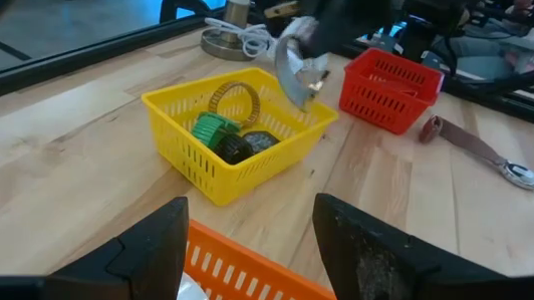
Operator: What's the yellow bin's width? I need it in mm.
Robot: 165
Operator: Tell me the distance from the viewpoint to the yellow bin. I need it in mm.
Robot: 245
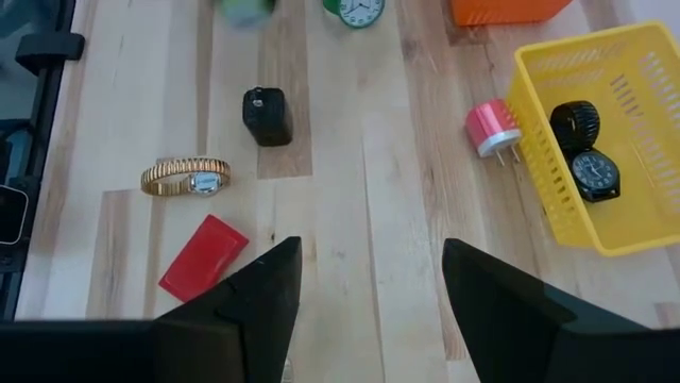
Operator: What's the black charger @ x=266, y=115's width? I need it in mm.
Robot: 37
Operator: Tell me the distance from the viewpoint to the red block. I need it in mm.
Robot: 253
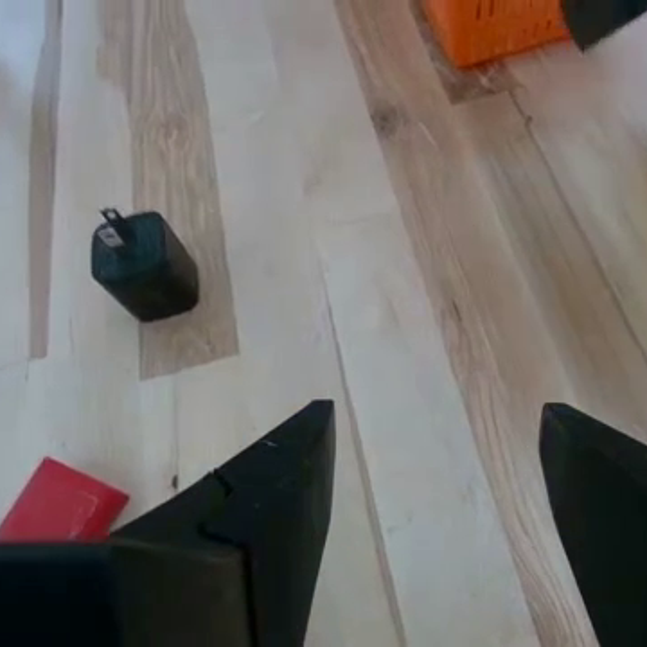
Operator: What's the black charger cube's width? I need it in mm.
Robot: 51
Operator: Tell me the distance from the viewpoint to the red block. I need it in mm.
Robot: 222
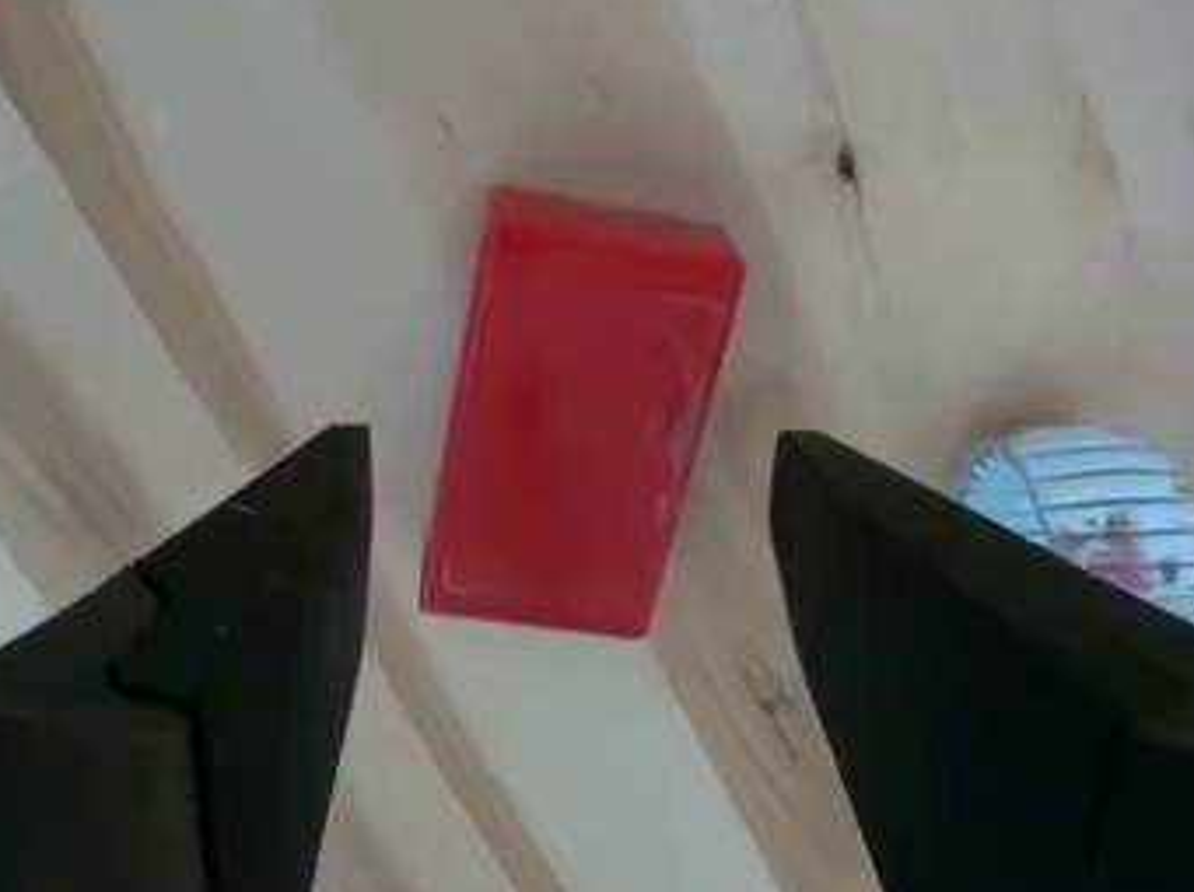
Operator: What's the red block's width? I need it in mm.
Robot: 34
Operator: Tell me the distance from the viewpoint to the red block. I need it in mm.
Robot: 155
